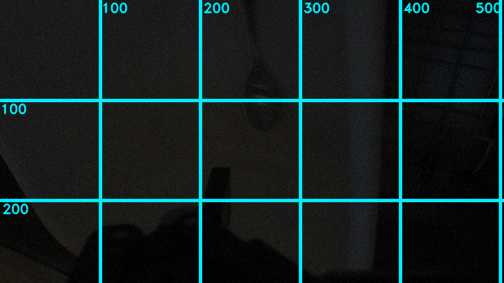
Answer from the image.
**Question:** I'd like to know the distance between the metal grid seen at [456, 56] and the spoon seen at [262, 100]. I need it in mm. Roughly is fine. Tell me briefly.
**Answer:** About 172 mm, straight-line.

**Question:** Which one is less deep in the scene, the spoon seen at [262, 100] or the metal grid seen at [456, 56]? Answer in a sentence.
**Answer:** It looks like the metal grid is nearer.

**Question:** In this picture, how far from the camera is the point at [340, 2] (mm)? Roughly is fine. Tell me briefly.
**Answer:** Around 313 mm.

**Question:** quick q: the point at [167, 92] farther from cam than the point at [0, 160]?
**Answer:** Nope.

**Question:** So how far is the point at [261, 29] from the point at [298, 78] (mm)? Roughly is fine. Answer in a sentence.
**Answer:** My estimate is 54 mm.

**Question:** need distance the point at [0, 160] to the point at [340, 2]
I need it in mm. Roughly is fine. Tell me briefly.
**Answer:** Straight line: 488 mm.

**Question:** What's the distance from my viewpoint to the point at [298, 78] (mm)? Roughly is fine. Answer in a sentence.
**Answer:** Its depth is about 361 mm.

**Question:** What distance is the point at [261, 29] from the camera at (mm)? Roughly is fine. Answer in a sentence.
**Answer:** It's 349 mm away.

